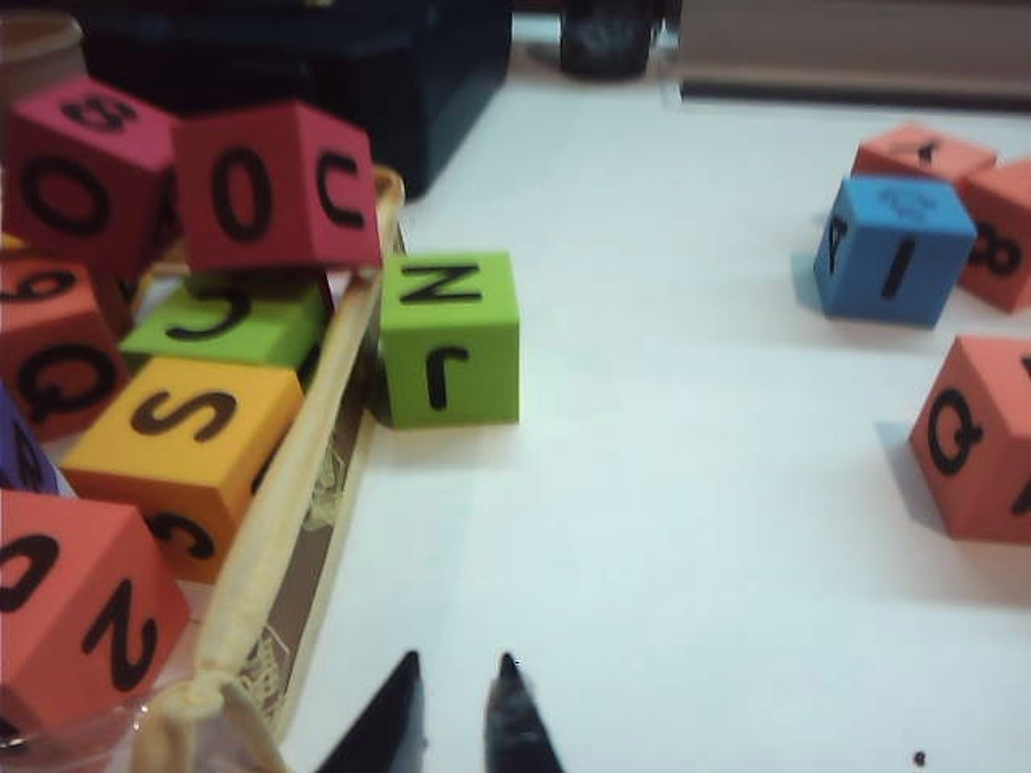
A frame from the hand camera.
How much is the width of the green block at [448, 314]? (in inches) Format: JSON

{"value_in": 1.9}

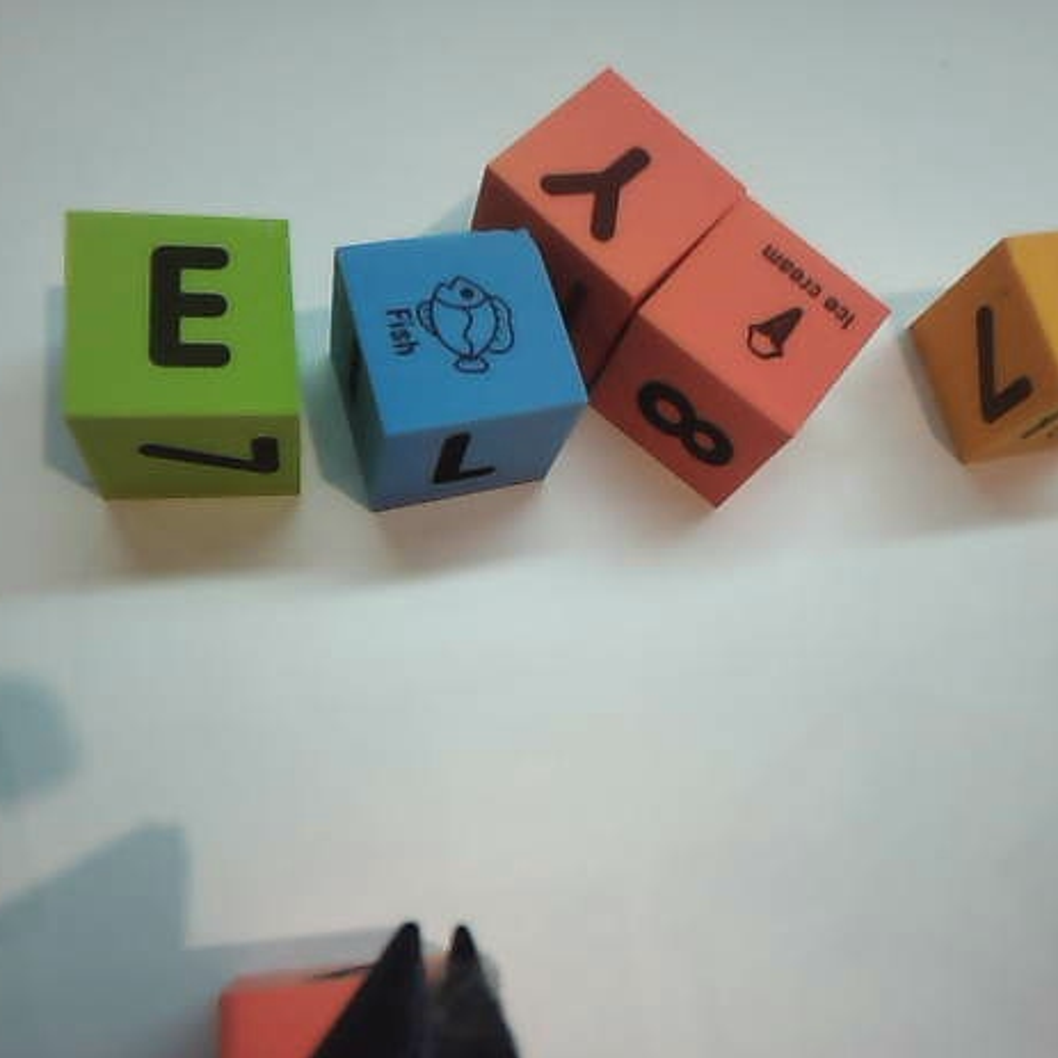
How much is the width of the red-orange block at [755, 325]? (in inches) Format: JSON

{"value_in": 1.9}

